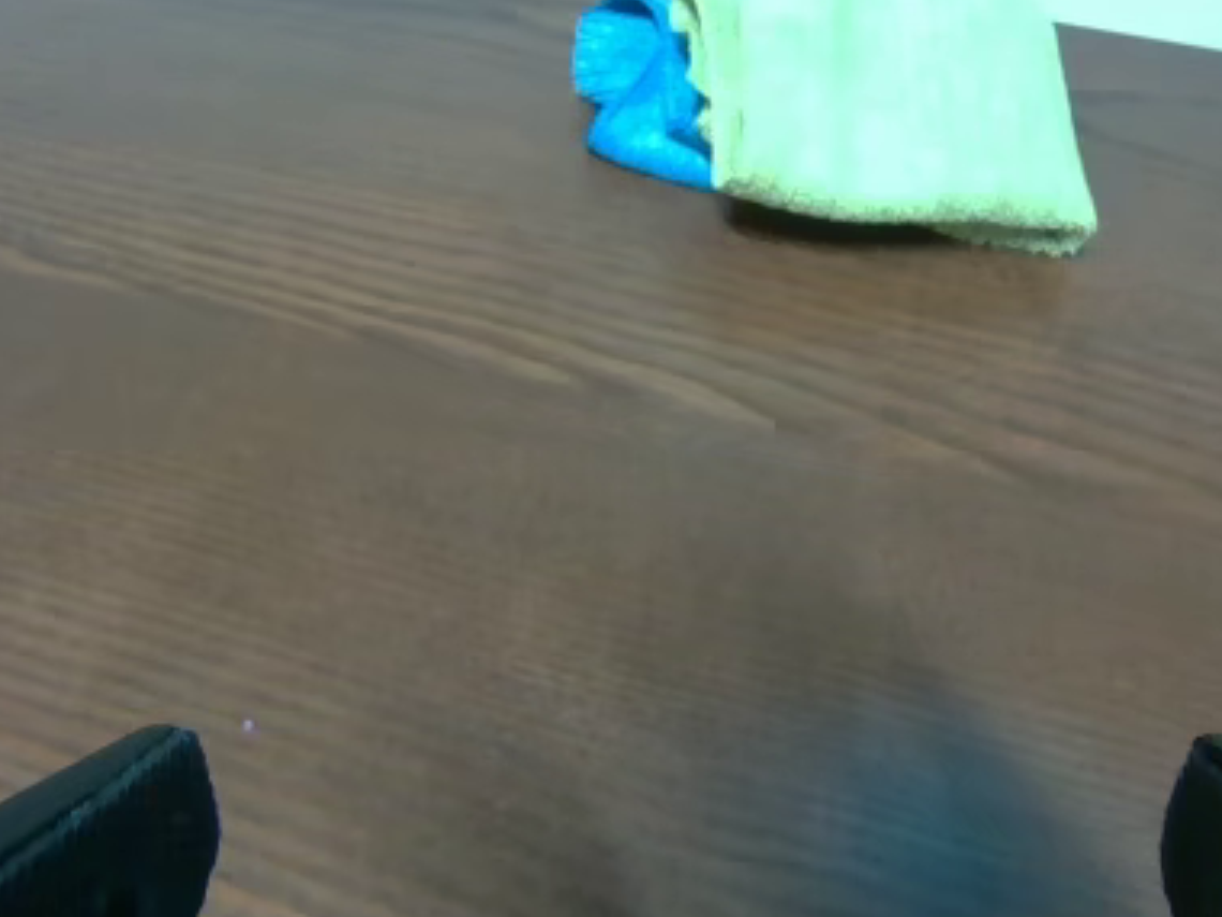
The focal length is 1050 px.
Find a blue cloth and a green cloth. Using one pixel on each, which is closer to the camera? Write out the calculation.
Blue cloth: pixel (631, 85), depth: about 42.4 cm
Green cloth: pixel (876, 72), depth: about 38.2 cm
Depths: 38.2 < 42.4
Answer: green cloth
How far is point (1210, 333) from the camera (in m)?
0.375
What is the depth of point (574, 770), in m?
0.242
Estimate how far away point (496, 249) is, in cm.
38.3
